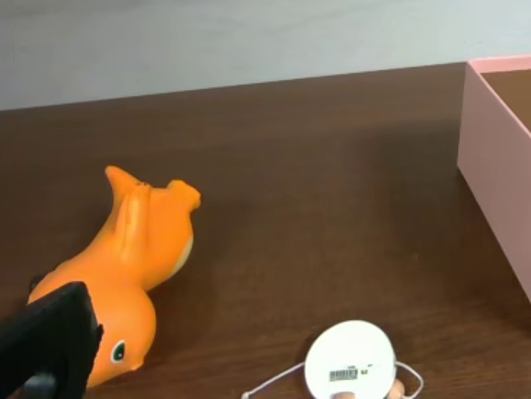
**Question:** Where's the orange toy @ [136, 254] relative to the claw, left or right?
**Answer:** left

**Question:** What's the approach distance from the fingertips to the orange toy @ [136, 254]? I need it in m.
**Answer:** 0.148

